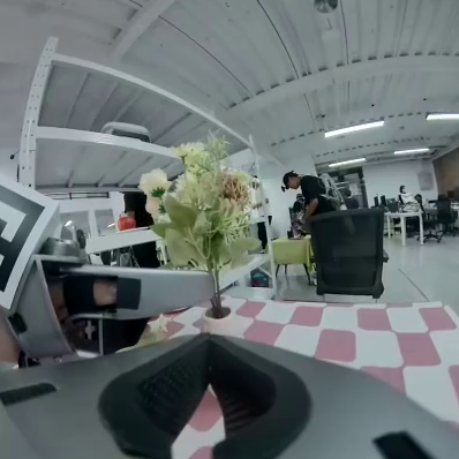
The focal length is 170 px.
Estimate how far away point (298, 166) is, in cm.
447.3
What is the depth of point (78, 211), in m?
5.051
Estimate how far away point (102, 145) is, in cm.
56.8
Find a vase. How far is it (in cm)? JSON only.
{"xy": [224, 325], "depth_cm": 17.7}
